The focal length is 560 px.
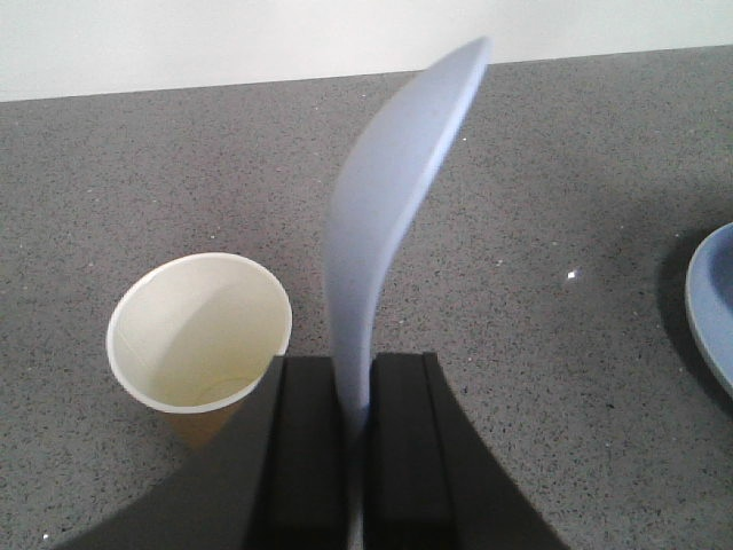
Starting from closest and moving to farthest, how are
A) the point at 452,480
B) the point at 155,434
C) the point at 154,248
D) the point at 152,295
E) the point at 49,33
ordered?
the point at 452,480
the point at 152,295
the point at 155,434
the point at 154,248
the point at 49,33

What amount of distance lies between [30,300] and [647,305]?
0.479 meters

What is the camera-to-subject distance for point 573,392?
40.0 centimetres

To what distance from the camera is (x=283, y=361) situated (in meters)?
0.111

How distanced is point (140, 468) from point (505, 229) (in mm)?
338

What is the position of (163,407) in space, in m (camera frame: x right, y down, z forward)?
(-0.084, 0.069, 0.255)

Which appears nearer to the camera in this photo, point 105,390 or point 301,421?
point 301,421

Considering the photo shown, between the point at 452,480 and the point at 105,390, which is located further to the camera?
the point at 105,390

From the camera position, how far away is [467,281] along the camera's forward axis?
18.02 inches

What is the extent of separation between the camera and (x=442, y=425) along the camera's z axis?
9.1 cm

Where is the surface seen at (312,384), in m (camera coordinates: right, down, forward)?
(-0.007, 0.025, 0.106)

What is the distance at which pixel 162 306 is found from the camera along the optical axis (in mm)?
306

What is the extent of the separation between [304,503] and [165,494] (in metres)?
0.018

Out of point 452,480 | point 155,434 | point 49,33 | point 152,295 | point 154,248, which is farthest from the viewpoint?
point 49,33

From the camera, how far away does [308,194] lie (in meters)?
0.512

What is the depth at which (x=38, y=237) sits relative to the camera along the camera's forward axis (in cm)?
47.2

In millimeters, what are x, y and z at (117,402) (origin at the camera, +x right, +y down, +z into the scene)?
(-158, 102, 385)

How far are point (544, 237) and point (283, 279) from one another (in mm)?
227

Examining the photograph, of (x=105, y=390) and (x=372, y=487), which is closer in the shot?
(x=372, y=487)

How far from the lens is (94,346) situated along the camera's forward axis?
41.1 centimetres

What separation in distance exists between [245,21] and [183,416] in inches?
16.57

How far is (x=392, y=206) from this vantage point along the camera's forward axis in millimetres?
93

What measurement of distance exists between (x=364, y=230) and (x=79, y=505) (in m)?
0.339
